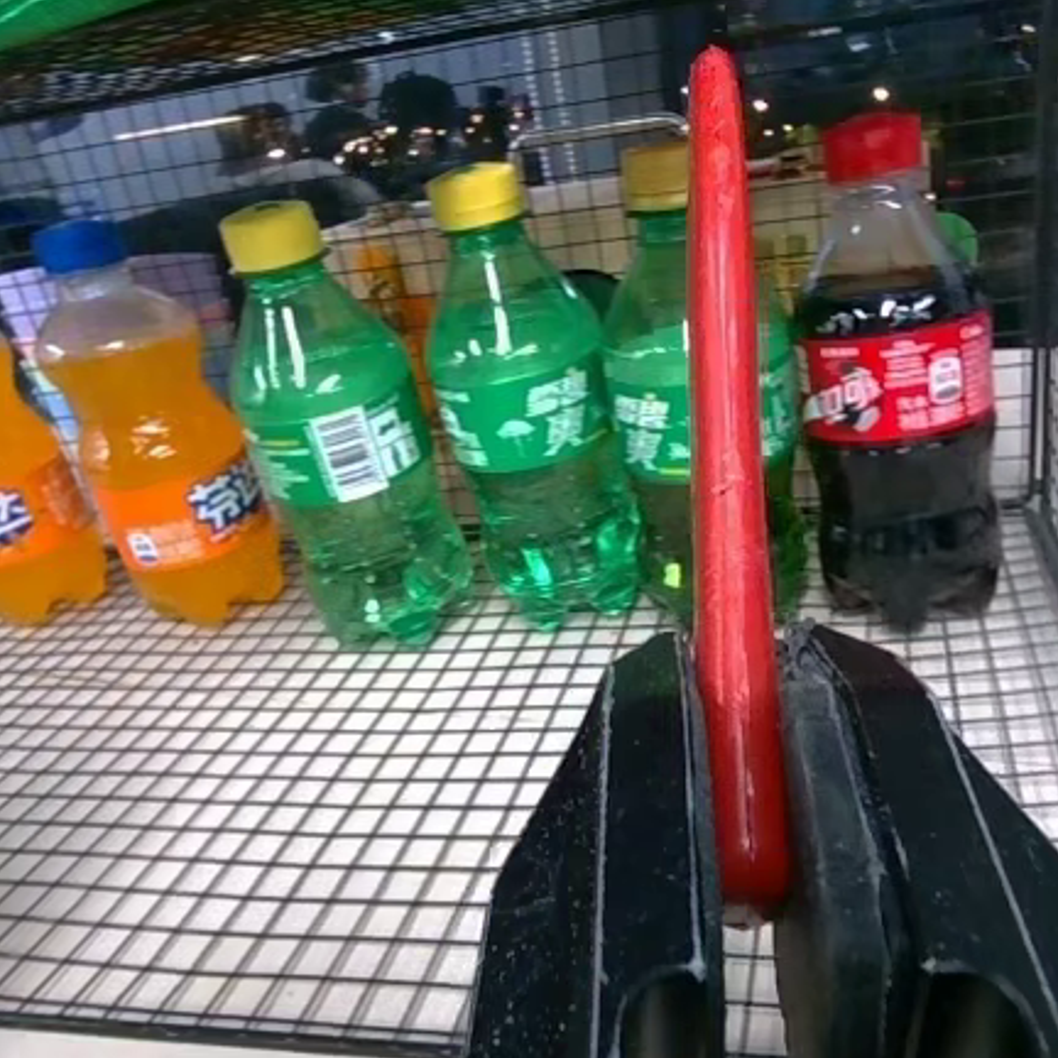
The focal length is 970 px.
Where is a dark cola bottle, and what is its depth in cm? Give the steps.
Pixel: (895, 314)
Edges: (884, 113), (906, 624)
Apparent size = sqrt((906 - 884)^2 + (624 - 113)^2) = 511 px
Physical size ≈ 16.1 cm
Distance = focal length * physical size / apparent size = 970 * 16.1 / 511 = 30.6 cm
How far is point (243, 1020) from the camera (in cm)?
22.3
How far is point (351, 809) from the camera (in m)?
0.289
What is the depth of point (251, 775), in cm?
31.3
